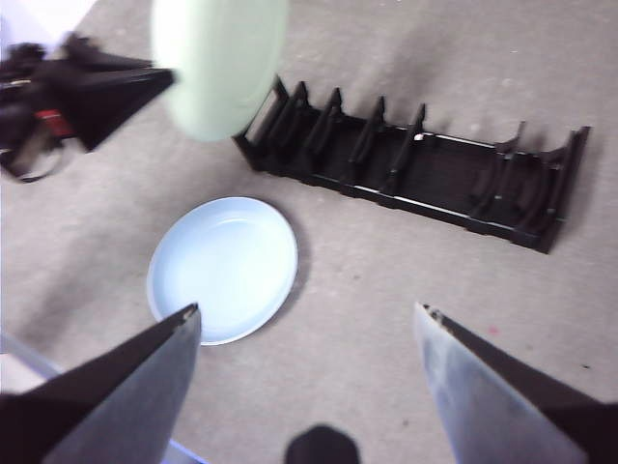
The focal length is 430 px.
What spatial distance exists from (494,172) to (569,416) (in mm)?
485

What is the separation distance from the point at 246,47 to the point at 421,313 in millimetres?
368

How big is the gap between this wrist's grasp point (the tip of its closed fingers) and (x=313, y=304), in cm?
39.7

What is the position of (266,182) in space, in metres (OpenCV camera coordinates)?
(-0.073, -0.069, 0.623)

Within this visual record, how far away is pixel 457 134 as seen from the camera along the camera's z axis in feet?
1.895

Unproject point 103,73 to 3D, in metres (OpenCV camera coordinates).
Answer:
(-0.182, -0.134, 0.374)

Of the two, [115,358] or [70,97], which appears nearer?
[115,358]

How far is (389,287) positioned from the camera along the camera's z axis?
511 millimetres

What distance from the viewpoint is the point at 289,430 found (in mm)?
470

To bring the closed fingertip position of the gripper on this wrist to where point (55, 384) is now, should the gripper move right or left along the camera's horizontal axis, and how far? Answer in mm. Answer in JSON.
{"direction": "left", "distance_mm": 49}

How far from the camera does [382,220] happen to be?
550mm

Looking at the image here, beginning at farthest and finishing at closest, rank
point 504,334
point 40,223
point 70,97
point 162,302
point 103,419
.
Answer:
point 40,223 > point 162,302 > point 504,334 > point 70,97 > point 103,419

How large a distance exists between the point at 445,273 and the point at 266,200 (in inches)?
10.22

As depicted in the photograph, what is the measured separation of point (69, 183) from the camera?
2.332ft

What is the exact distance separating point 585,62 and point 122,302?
695 mm

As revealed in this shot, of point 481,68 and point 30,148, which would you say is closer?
point 30,148

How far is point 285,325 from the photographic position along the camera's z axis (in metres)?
0.522

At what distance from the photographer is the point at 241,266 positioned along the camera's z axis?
0.568 metres

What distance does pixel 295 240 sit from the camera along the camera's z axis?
0.571 m

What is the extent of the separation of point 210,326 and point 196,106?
26.7cm

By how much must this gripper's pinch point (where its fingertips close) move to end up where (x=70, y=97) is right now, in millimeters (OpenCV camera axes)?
(-202, -136, 226)

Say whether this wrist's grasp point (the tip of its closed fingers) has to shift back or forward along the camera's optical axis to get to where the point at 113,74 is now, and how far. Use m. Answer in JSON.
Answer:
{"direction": "forward", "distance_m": 0.237}

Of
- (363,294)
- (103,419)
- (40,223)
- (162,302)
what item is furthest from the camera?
(40,223)

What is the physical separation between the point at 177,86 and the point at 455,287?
0.357 metres

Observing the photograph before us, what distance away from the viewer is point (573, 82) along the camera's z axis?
0.568 meters

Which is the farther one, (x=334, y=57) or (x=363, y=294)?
(x=334, y=57)

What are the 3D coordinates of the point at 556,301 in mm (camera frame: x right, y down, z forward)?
(252, 74, 461)
